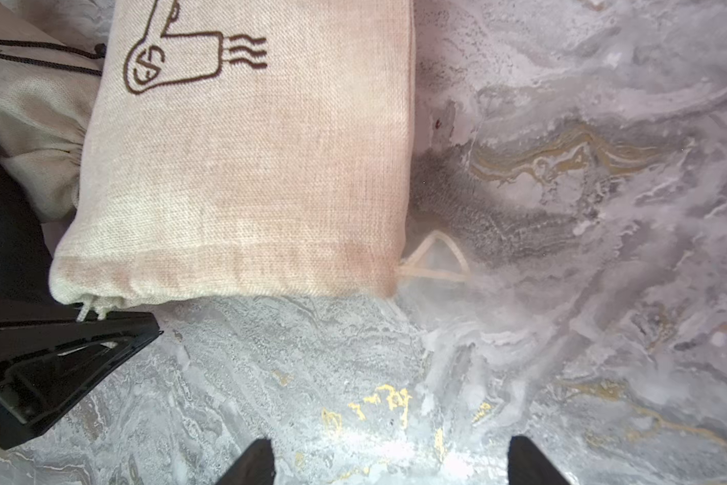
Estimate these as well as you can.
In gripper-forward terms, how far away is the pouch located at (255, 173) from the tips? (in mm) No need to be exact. About 84 millimetres
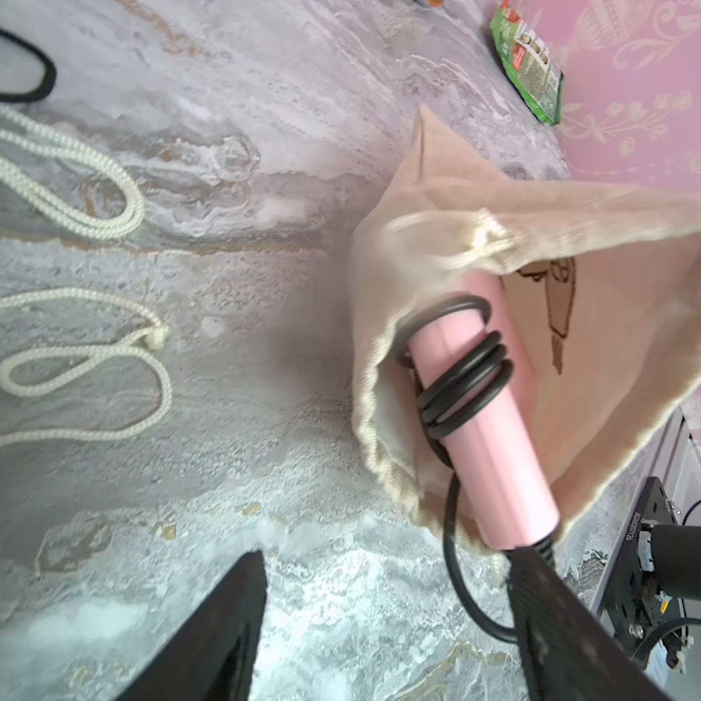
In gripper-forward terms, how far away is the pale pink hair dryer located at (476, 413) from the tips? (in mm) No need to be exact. About 50 millimetres
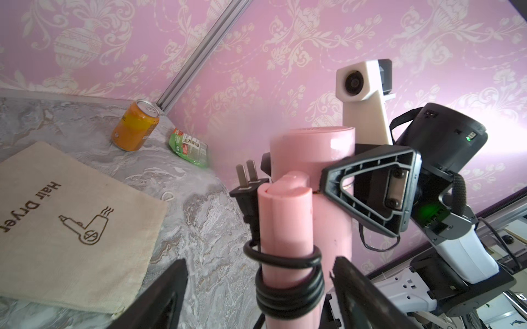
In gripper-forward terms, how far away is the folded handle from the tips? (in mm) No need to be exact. About 13 millimetres
